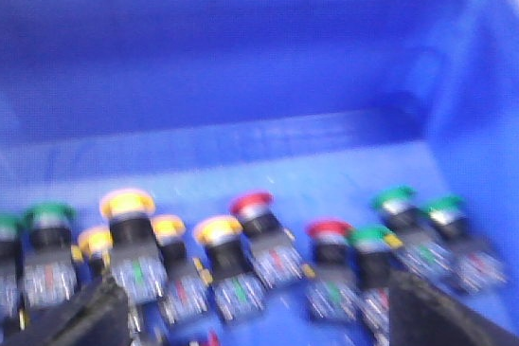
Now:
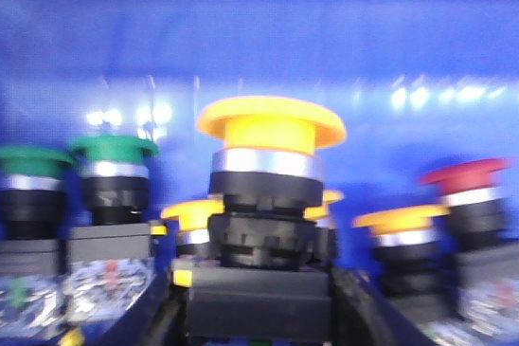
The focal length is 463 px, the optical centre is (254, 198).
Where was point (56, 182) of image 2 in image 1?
[15, 234]
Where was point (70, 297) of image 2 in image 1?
[24, 293]
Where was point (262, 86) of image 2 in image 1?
[139, 176]
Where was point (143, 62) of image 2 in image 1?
[66, 171]
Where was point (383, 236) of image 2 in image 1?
[206, 240]
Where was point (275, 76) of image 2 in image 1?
[146, 170]
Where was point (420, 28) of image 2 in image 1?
[226, 138]
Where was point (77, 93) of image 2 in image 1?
[26, 192]
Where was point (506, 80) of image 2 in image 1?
[276, 158]
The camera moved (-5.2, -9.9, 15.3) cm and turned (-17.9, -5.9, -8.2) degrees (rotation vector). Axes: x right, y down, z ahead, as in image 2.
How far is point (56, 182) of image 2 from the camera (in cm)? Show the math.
In image 1: (15, 234)
Lens distortion: small
Corrected for the turn = (15, 234) rotated by (17.9, 5.9, 8.2) degrees = (73, 58)
Disparity in y = 58 - 182 = -124 px
Pixels from centre = 58 - 198 = -140 px
Depth = (focal length × move down - pixels from centre × move ahead) / disparity = (463 × (-9.9) - (-140) × 15.3) / (-124) = (-4583.7 - (-2142)) / (-124) = -2441.7 / (-124) = 19.7 cm
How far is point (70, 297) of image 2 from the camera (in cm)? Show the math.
In image 1: (24, 293)
Lens distortion: small
Corrected for the turn = (24, 293) rotated by (17.9, 5.9, 8.2) degrees = (81, 117)
Disparity in y = 117 - 297 = -180 px
Pixels from centre = 117 - 198 = -81 px
Depth = (focal length × move down - pixels from centre × move ahead) / disparity = (463 × (-9.9) - (-81) × 15.3) / (-180) = (-4583.7 - (-1239.3)) / (-180) = -3344.4 / (-180) = 18.6 cm
